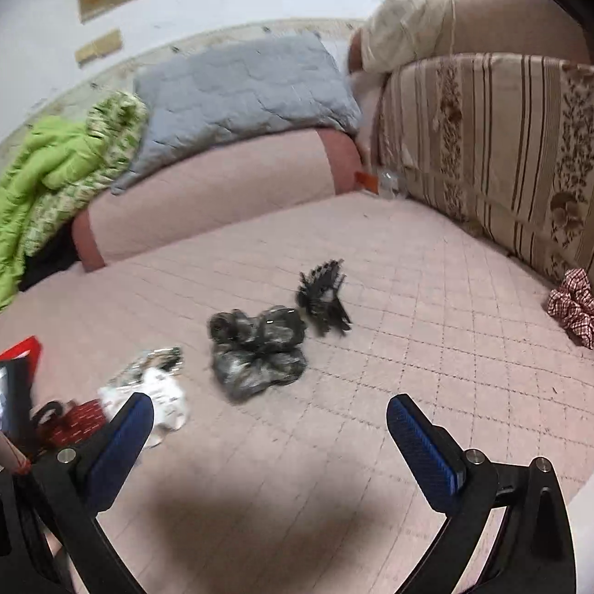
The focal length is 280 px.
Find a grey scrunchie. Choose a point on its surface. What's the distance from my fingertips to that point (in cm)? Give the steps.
Where the fingertips would meet: pixel (272, 391), depth ≈ 12.9 cm
Grey scrunchie: pixel (258, 350), depth ≈ 23.9 cm
Forward = object depth - fingertip depth = 23.9 - 12.9 = 11.0 cm
Right of the fingertips ≈ -1.2 cm
Down from the fingertips ≈ -0.5 cm
Total distance = sqrt(forward^2 + right^2 + down^2) = sqrt(11.0^2 + (-1.2)^2 + (-0.5)^2) = 11.1 cm
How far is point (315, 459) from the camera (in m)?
0.19
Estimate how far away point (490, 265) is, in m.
0.31
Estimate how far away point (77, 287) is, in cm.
56.9
